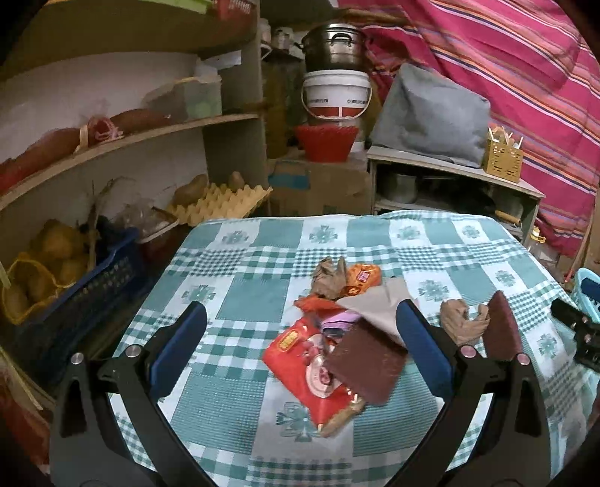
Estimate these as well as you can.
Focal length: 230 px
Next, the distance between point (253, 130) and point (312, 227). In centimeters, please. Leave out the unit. 47.8
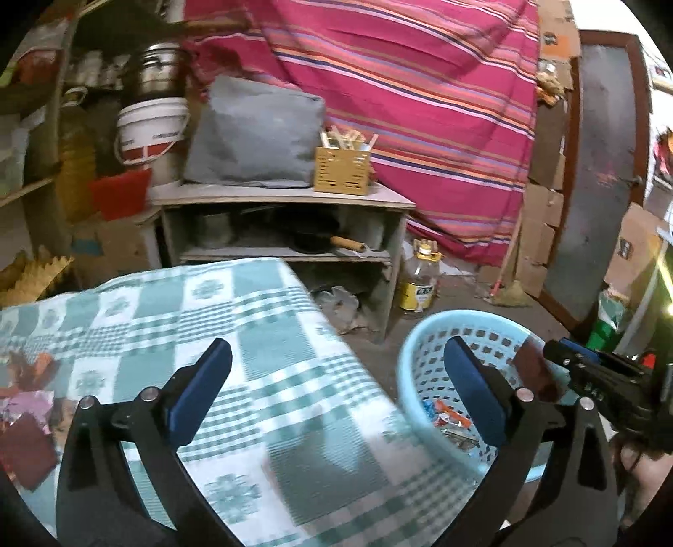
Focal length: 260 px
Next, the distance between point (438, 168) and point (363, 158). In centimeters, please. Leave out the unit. 54.6
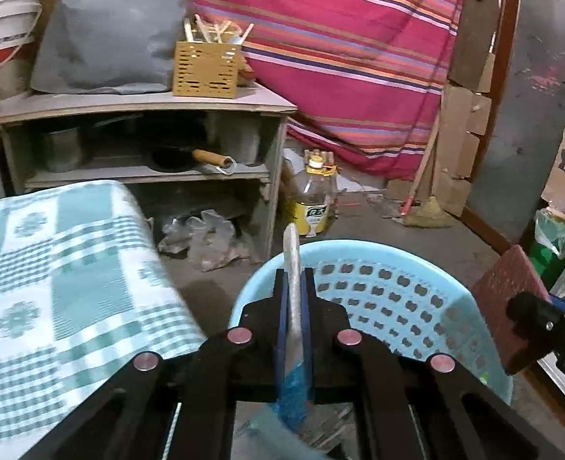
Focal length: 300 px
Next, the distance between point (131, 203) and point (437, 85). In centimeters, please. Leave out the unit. 148.0
